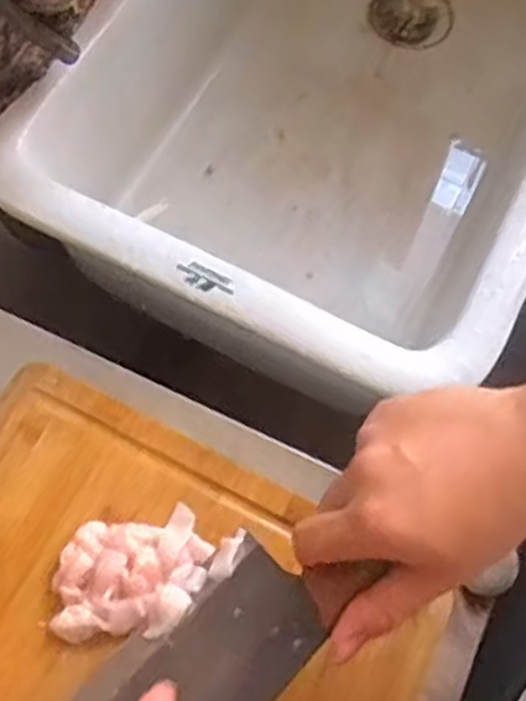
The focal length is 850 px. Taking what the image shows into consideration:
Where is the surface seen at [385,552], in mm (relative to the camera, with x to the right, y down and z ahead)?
(53, 86, 375)

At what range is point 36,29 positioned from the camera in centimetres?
53.2

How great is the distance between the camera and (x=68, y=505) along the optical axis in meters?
0.512

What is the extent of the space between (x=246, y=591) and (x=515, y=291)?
27.8 centimetres

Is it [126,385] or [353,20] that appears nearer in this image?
[126,385]

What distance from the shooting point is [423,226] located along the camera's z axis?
779 mm

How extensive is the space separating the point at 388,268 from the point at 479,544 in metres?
0.434

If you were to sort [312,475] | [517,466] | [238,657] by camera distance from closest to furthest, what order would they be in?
[517,466], [238,657], [312,475]

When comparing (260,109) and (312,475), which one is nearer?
(312,475)

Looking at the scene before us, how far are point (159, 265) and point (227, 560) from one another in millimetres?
210

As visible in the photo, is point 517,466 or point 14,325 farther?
point 14,325

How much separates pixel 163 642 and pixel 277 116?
554mm

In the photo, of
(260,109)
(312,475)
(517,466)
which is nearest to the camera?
(517,466)

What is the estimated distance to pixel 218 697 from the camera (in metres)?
0.406

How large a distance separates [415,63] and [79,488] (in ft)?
1.928

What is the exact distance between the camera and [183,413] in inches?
21.85

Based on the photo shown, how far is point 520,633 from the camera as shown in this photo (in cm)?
59.2

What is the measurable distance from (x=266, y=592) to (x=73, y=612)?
0.123 m

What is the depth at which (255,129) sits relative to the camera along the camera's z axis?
32.72 inches

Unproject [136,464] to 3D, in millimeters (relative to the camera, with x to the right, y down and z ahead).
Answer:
(-74, 66, 518)

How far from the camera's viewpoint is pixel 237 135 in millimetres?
822

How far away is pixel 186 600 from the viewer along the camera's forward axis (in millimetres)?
452

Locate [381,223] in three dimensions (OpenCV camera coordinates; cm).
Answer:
(11.4, -12.2, 80.0)
